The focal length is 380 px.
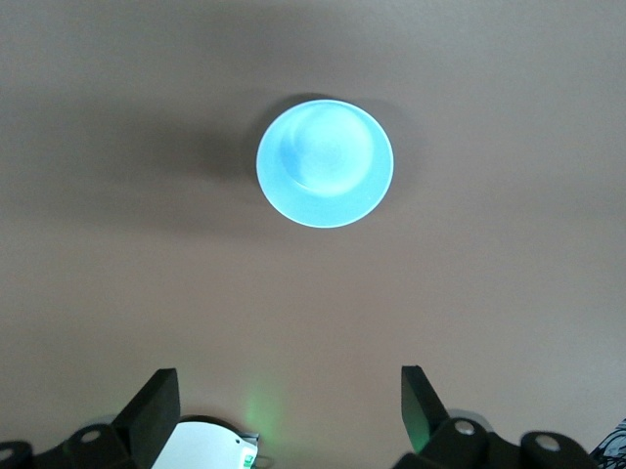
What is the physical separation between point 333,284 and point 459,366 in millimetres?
234

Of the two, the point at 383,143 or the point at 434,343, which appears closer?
the point at 383,143

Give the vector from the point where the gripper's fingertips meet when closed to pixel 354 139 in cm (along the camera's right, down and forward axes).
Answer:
(4.7, -15.0, 19.0)

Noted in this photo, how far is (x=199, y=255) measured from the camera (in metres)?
0.44

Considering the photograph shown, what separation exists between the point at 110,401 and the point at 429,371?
19.59 inches

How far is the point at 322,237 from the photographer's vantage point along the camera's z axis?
422 millimetres

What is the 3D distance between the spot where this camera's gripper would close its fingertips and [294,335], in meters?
0.35

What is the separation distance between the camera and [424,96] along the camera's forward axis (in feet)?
1.11

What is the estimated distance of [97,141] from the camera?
366 mm

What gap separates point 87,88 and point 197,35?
11.5 centimetres

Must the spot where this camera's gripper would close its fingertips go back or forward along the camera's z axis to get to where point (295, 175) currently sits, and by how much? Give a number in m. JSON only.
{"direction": "forward", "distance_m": 0.217}

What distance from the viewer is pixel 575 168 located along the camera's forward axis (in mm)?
370

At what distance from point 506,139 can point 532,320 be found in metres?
0.26

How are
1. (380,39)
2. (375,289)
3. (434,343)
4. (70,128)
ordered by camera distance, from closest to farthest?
1. (380,39)
2. (70,128)
3. (375,289)
4. (434,343)

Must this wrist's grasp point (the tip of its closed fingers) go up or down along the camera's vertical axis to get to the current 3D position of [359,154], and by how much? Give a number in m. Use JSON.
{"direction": "up", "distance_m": 0.138}

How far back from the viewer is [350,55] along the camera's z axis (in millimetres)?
322

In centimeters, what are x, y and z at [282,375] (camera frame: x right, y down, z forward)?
(-4.9, 20.4, 55.1)

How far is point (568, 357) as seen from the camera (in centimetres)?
51.6

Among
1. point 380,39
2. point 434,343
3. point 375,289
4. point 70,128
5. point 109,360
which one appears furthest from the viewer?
point 109,360

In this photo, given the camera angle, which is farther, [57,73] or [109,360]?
[109,360]

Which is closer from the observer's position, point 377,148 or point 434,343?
point 377,148

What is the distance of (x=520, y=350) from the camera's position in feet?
1.68

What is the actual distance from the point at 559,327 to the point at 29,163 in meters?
0.65

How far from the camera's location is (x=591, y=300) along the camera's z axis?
18.10 inches

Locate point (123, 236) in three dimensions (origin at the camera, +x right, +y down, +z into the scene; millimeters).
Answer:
(-217, 1, 427)

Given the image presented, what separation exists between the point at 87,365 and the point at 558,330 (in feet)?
2.16

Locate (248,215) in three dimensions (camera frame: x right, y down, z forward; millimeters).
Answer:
(-72, -22, 408)
